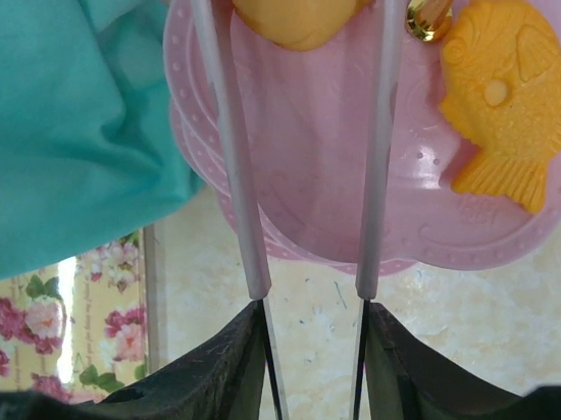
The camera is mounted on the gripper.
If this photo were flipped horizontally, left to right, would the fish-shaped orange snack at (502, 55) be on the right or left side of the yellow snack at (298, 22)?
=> Left.
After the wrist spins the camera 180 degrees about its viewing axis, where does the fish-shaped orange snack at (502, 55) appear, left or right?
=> Left.
